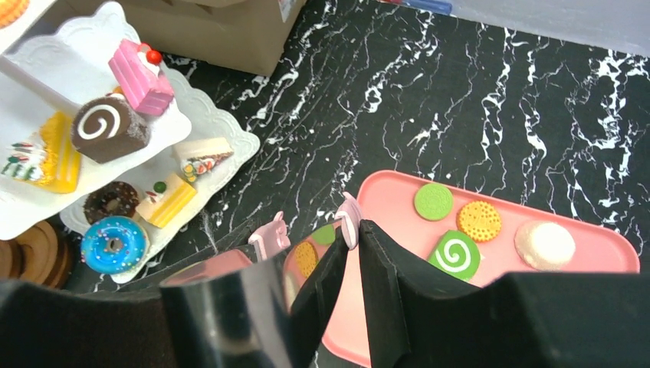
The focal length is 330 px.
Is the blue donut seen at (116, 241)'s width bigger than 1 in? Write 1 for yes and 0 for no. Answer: 1
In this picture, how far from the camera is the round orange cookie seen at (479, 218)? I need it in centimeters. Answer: approximately 38.1 cm
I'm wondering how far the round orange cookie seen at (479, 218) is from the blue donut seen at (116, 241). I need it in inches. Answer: approximately 16.7 in
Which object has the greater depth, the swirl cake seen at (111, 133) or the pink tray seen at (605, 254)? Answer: the pink tray
